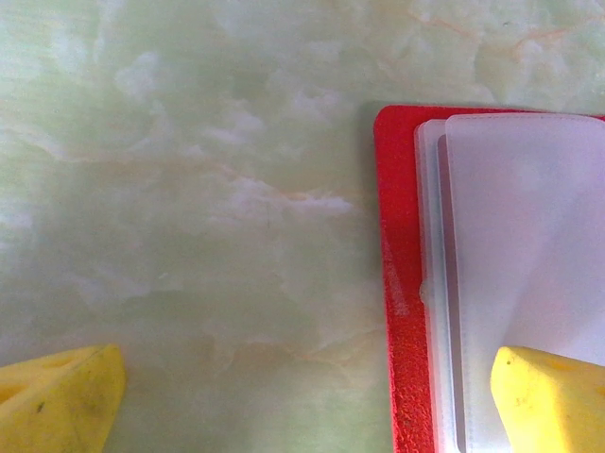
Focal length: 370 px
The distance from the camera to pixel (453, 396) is 4.1 inches.
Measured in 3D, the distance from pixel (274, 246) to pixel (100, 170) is 2.0 inches.
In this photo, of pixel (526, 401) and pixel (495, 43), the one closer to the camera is pixel (526, 401).
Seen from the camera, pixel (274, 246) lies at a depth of 4.1 inches.
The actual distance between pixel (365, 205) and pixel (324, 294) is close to 1.1 inches.
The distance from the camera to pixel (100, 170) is 3.9 inches.
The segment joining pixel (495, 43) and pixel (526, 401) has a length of 4.3 inches.
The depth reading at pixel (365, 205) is 4.4 inches.
